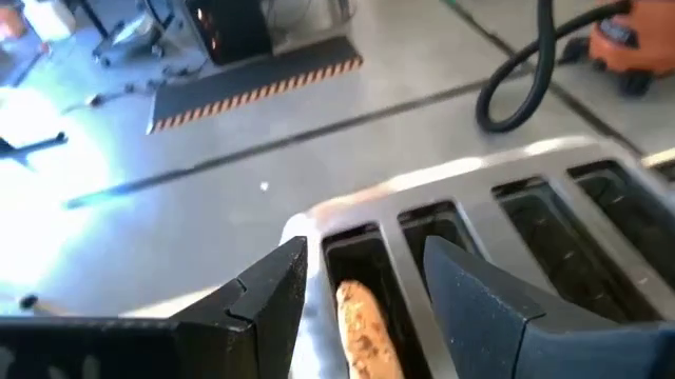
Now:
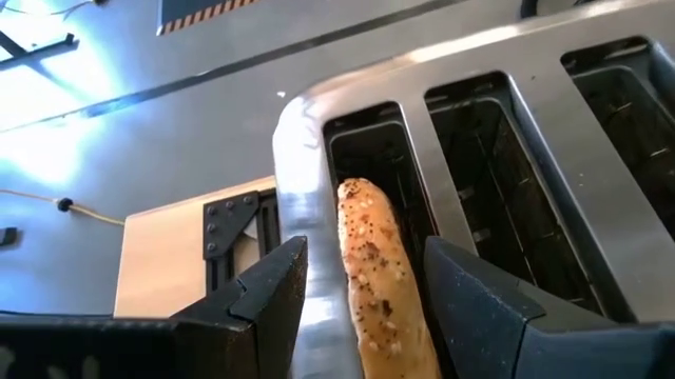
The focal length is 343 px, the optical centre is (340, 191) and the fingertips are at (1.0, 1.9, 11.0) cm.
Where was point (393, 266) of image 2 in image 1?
[382, 353]
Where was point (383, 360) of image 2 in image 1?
out of view
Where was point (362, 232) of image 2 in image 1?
[358, 327]
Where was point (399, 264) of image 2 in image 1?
[386, 351]
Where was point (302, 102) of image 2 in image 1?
[304, 220]
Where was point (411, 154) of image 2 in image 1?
[391, 263]
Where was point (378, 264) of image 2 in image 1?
[371, 352]
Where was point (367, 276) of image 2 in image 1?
[364, 362]
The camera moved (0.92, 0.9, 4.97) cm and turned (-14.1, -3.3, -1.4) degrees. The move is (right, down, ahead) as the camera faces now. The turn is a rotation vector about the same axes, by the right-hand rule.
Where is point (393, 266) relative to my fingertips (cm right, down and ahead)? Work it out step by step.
In image 1: (382, 353)
Lens distortion: small
With the camera's turn undone = (382, 353) rotated by (14.1, 3.3, 1.4) degrees = (395, 261)
Disparity in y = 261 − 266 = -5 px, too small to triangulate
Depth ≈ 11.7 cm
Right of the camera = (x − centre x) × depth ÷ focal length = (393 − 340) × 11.7 ÷ 343 = 1.8 cm
Down from the camera = (y − centre y) × depth ÷ focal length = (266 − 191) × 11.7 ÷ 343 = 2.6 cm
Offset = (right, down, depth) − fingertips = (1.8, 2.6, 11.7) − (1.0, 1.9, 11.0) = (0.8, 0.7, 0.7) cm
Between the fingers? yes
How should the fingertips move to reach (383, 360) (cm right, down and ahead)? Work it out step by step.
In image 1: out of view, so can't triangulate
Depth ≈ 10.7 cm
Right of the camera = (x − centre x) × depth ÷ focal length = (383 − 340) × 10.7 ÷ 343 = 1.3 cm
Down from the camera = (y − centre y) × depth ÷ focal length = (360 − 191) × 10.7 ÷ 343 = 5.3 cm
Offset = (right, down, depth) − fingertips = (1.3, 5.3, 10.7) − (1.0, 1.9, 11.0) = (0.3, 3.4, -0.3) cm
Between the fingers? no
